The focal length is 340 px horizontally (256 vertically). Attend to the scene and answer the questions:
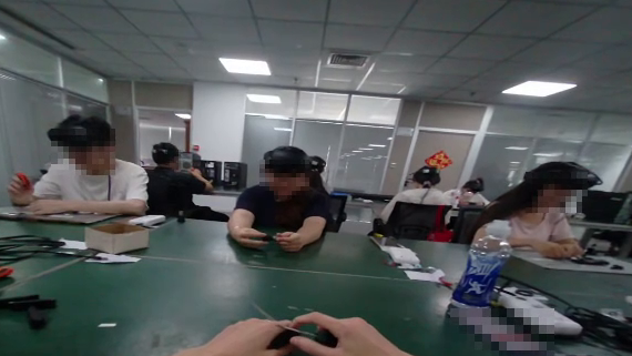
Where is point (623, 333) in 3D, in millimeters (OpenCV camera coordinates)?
(554, 367, 593)

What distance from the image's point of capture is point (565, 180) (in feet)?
4.900

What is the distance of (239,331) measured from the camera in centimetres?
34.1

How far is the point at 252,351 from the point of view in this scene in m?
0.325

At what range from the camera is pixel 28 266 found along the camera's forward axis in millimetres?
631

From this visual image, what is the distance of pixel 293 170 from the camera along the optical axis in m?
1.268

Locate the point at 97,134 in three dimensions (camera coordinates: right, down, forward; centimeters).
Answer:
(-87.6, -22.3, 141.9)

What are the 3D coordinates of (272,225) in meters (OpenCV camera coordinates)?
(-0.178, 0.252, 1.379)

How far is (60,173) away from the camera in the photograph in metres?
1.547

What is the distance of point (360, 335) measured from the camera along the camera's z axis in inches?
13.79

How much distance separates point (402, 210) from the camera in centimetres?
273.5

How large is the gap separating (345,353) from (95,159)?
4.886 ft

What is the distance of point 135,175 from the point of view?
151.6 centimetres
